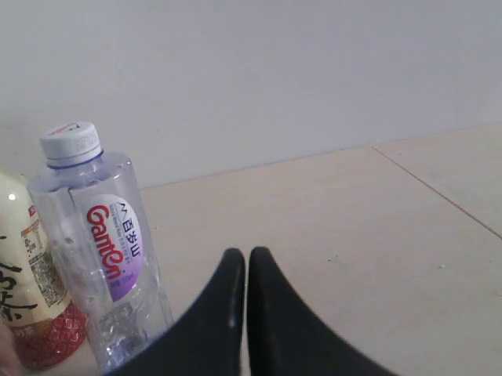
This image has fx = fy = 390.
If I want the fingers aimed exactly at the white cap located at (70, 144), how do I shift them without going forward? The gripper is lined up with the white cap located at (70, 144) once it moves 10.2 cm left and 0.8 cm up.
Approach-axis distance from fingertips to the white cap located at (70, 144), please. The gripper's remaining advance to be level with the white cap located at (70, 144) is 11.6 cm.
